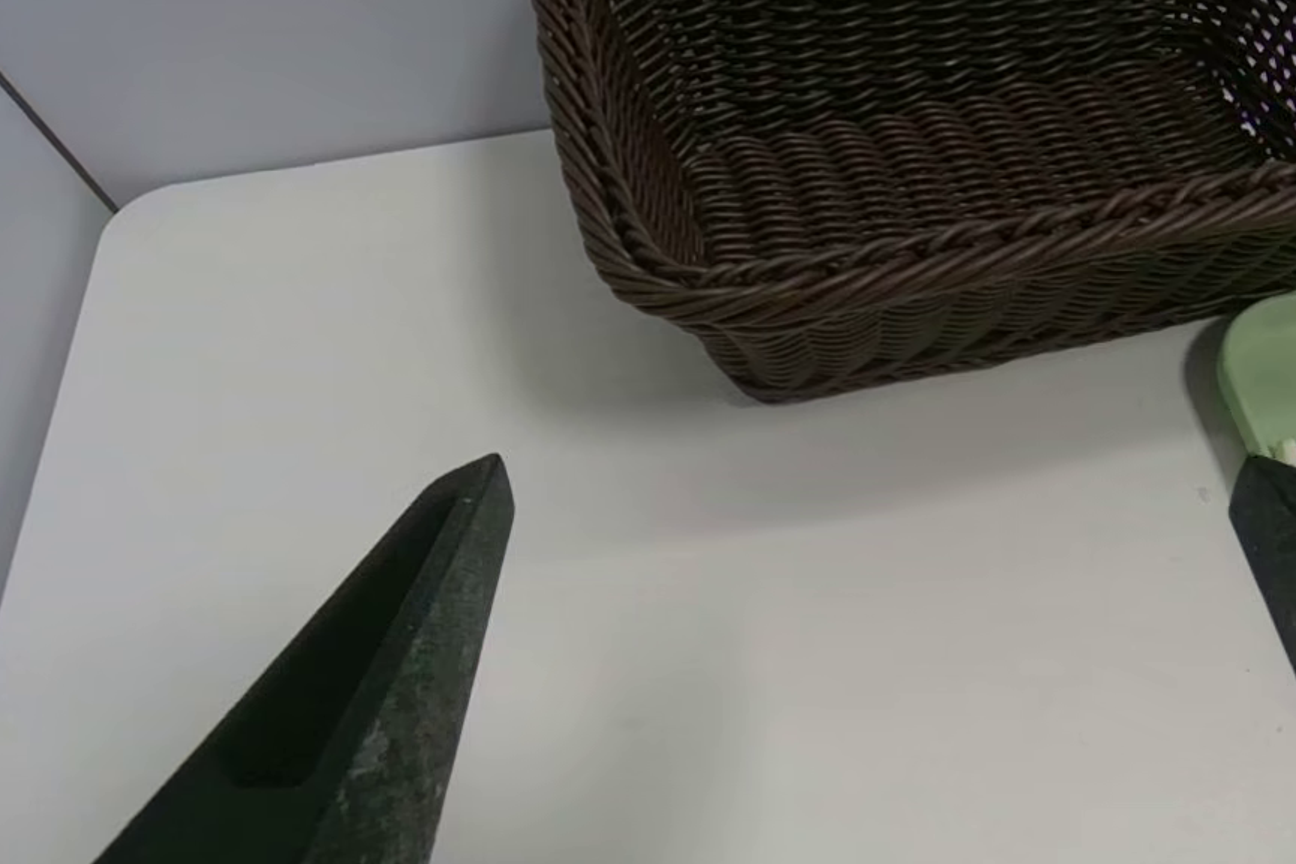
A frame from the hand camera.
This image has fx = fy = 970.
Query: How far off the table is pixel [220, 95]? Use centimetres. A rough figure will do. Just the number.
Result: 4
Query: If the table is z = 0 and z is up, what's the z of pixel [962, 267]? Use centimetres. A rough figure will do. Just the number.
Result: 10
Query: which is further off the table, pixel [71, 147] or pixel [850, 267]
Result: pixel [850, 267]
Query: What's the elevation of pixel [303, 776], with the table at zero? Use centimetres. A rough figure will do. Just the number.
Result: 22
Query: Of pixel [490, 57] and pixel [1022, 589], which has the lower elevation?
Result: pixel [1022, 589]
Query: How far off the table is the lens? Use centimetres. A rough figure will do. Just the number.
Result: 29
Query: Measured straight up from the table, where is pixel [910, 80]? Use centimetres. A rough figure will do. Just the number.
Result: 2
